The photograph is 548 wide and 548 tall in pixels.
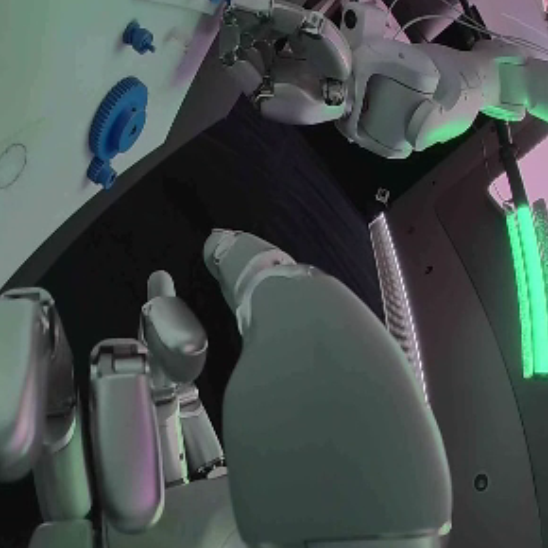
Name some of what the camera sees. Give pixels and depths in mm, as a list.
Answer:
- gear (125,102): 162 mm

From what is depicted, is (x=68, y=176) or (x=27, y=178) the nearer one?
(x=27, y=178)

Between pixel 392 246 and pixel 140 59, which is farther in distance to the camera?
pixel 392 246

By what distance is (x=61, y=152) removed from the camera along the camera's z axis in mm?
132

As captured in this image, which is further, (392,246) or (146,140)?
(392,246)

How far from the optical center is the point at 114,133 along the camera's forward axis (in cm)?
16.8

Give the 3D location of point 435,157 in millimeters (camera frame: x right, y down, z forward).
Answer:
(1735, -1036, 2423)

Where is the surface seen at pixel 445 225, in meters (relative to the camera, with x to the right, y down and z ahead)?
(1.478, -0.377, 1.980)

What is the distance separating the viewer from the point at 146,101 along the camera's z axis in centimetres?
18.4

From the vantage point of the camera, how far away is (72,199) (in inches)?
7.20

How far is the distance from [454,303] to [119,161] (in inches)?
78.14

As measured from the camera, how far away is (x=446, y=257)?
5.967 ft

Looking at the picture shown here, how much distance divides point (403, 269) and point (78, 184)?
235.8cm

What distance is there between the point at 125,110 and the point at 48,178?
7.2cm

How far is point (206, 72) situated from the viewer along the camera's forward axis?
0.338 m

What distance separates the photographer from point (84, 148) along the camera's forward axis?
0.159m

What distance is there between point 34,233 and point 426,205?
276.7 centimetres

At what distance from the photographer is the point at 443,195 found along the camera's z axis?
2152 millimetres
